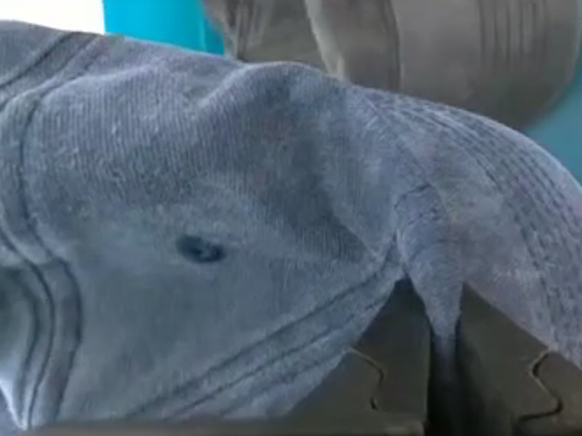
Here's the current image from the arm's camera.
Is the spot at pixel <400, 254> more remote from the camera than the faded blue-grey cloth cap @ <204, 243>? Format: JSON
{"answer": false}
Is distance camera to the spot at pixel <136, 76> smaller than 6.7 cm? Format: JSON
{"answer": false}
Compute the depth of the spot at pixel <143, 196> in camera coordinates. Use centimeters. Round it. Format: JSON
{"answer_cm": 12}
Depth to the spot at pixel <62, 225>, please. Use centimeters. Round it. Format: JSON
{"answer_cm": 13}
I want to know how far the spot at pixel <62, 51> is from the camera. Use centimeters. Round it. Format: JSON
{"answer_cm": 14}
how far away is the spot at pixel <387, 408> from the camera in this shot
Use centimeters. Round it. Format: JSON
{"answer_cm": 6}
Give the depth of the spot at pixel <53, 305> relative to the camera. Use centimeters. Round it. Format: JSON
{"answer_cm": 14}
